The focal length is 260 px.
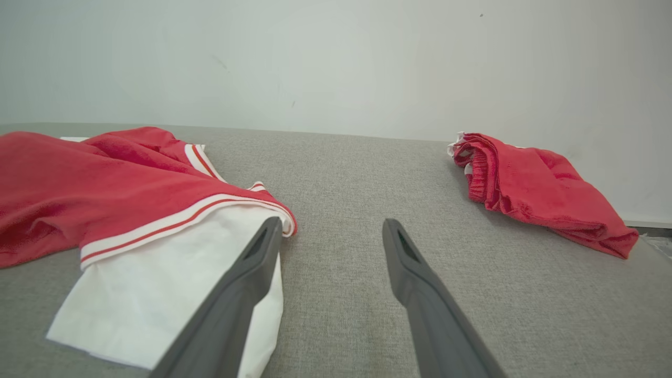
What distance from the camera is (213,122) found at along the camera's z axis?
23.93 inches

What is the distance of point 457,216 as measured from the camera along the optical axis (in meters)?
0.243

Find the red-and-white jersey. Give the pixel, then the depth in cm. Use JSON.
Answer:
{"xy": [78, 184], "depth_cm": 18.3}

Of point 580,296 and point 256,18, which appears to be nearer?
point 580,296

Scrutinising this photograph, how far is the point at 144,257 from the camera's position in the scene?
166 mm

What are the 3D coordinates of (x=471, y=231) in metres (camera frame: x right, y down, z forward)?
(0.123, 0.039, 0.228)

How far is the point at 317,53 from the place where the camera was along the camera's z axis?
524mm

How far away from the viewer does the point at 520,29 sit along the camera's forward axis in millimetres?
491

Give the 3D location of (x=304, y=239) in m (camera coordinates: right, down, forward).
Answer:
(-0.024, 0.041, 0.208)

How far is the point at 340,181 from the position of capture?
27.5cm

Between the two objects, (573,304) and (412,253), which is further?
(573,304)

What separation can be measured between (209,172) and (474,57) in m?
0.554

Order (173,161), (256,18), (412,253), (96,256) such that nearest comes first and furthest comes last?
(412,253), (96,256), (173,161), (256,18)

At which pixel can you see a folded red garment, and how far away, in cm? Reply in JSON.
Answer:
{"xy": [535, 189], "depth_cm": 23.8}

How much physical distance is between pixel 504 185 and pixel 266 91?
50.0cm

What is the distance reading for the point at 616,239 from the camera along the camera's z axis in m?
0.218

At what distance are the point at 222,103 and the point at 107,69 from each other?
0.266 meters

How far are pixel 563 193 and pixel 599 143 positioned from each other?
57.9 cm

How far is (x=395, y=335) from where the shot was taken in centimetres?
15.5
